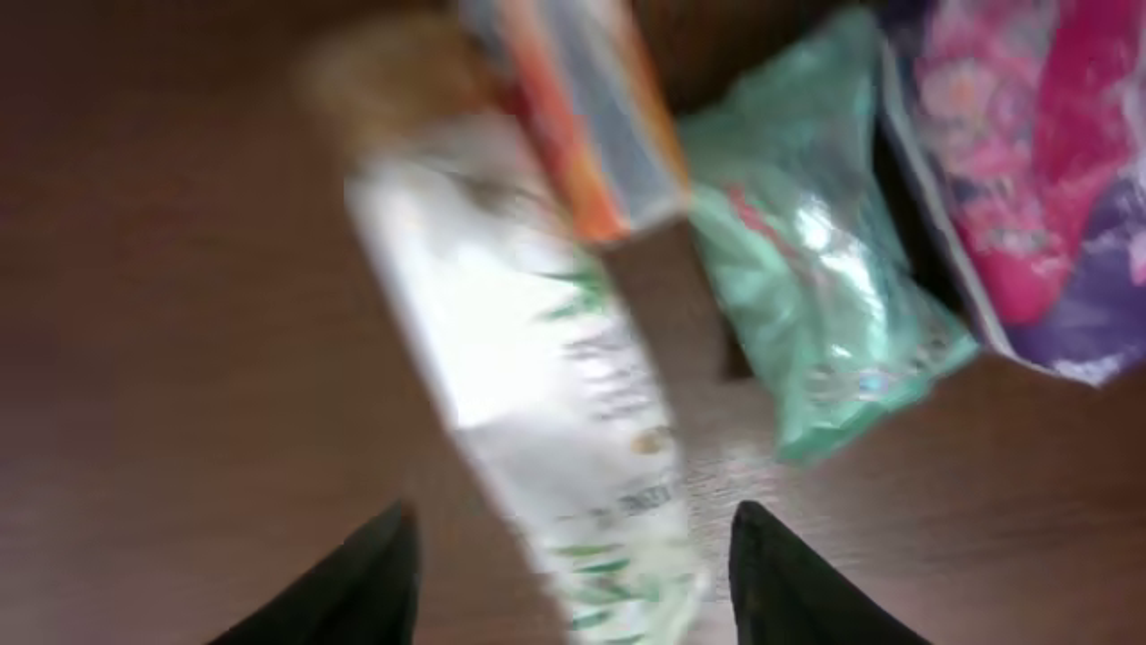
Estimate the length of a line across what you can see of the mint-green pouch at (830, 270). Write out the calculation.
Actual span ≈ 11.6 cm
Opposite edges: (765, 65), (877, 418)
Span in the image = √((877 − 765)² + (418 − 65)²) = 370 px
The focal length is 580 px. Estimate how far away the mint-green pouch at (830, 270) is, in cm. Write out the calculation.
Distance from the camera = focal length × actual span ÷ span in the image = 580 × 11.6 ÷ 370 = 18.2 cm
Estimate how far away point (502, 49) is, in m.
0.138
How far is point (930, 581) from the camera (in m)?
0.239
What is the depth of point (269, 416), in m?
0.199
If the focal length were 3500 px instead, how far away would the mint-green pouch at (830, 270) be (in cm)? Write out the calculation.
Distance from the camera = focal length × actual span ÷ span in the image = 3500 × 11.6 ÷ 370 = 109.7 cm
